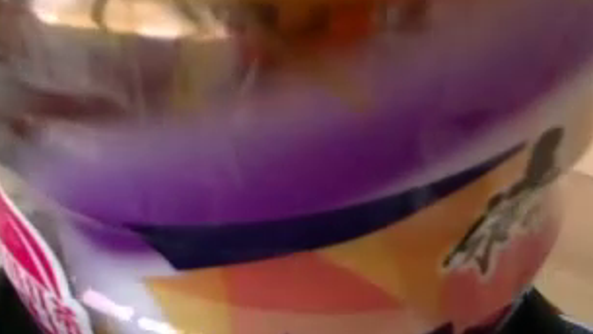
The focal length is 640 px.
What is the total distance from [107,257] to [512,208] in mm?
40

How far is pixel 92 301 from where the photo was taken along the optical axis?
0.210ft

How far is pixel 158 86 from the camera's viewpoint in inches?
1.96

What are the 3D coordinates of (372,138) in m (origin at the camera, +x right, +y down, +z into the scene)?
(0.006, -0.002, 0.054)

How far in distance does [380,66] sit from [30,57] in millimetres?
29

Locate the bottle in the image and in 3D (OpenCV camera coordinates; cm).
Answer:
[298, 140], at (0.0, -0.2, 5.3)

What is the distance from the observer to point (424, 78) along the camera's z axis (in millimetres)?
53

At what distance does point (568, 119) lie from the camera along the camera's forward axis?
6.3cm

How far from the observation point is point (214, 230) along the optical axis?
0.186ft

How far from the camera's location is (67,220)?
0.195 ft

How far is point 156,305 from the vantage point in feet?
0.203

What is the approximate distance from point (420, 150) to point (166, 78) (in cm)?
2.2

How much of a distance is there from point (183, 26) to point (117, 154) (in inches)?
0.52

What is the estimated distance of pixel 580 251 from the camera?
1.459 feet

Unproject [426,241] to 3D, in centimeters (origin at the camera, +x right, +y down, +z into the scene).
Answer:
(1.2, 0.7, 6.2)
